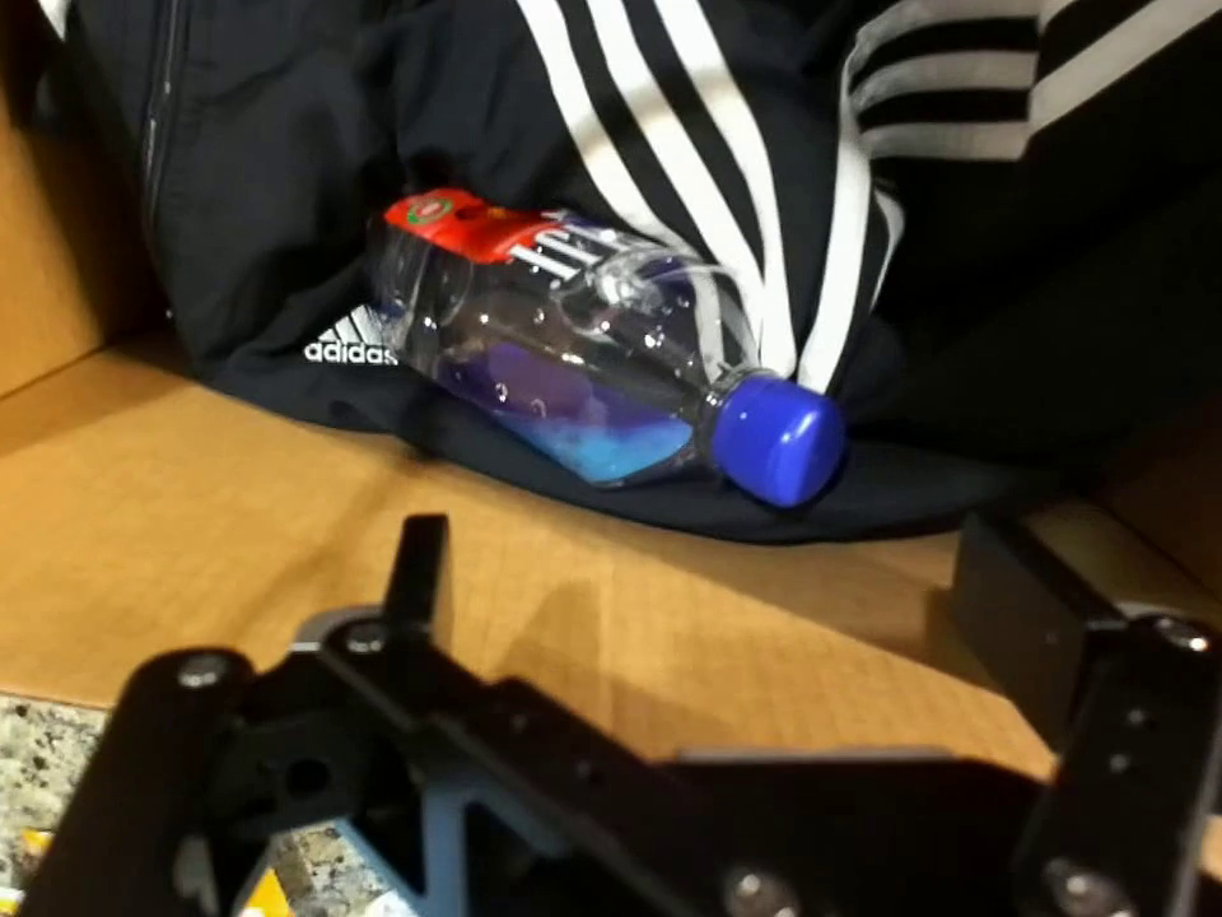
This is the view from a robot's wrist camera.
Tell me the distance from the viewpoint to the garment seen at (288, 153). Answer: 28.1 centimeters
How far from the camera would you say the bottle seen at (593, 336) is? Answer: 25.1 centimeters
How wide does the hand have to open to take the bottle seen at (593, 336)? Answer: 7.0 centimeters
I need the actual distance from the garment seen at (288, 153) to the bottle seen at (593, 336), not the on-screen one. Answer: 11.2 centimeters
